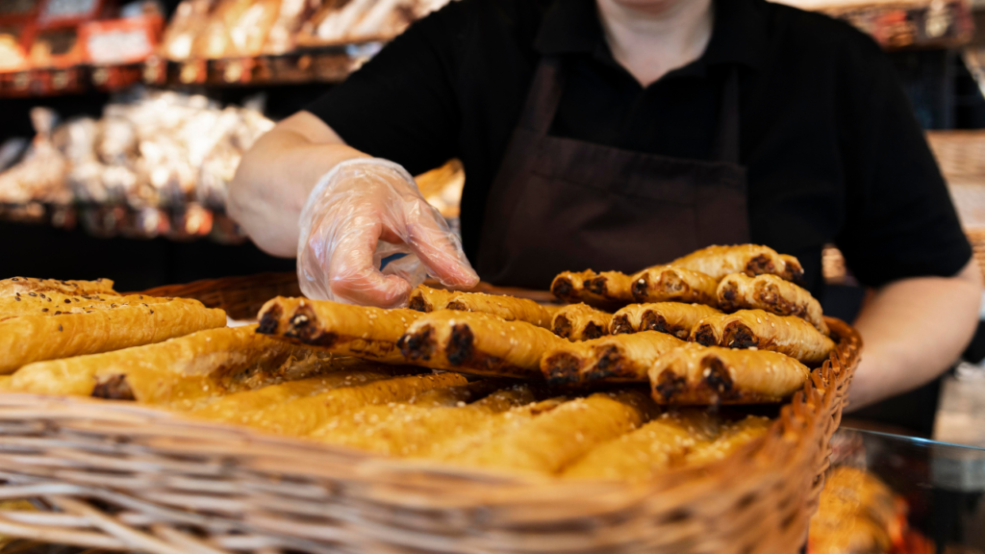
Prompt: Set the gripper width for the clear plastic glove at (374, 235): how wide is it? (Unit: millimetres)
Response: 109 millimetres

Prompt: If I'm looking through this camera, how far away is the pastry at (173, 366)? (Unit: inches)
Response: 20.4 inches

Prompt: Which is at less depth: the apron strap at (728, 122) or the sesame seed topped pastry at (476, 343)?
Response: the sesame seed topped pastry

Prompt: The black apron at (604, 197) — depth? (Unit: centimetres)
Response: 88.5 centimetres

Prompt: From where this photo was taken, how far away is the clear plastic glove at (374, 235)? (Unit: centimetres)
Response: 65.0 centimetres

